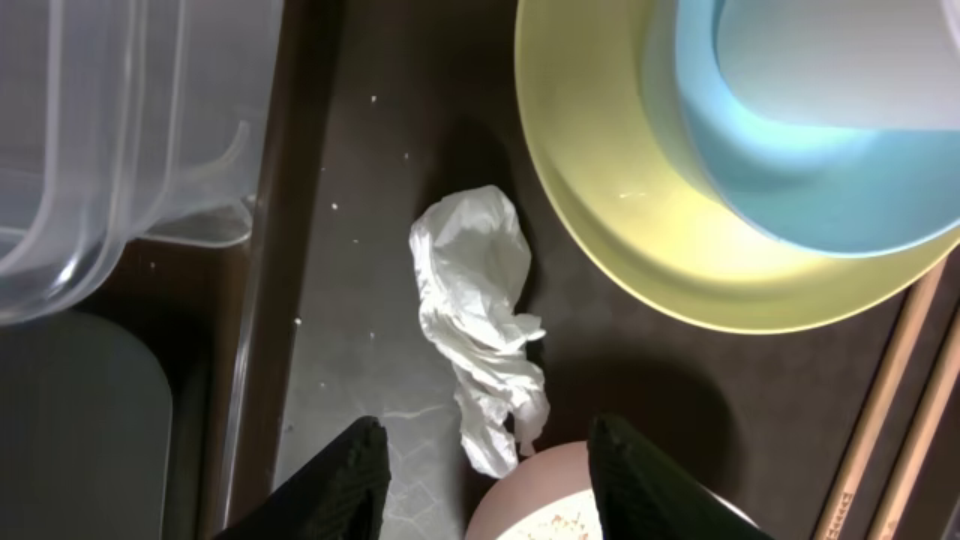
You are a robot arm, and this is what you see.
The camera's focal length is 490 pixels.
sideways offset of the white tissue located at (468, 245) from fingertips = Left 0.4 cm
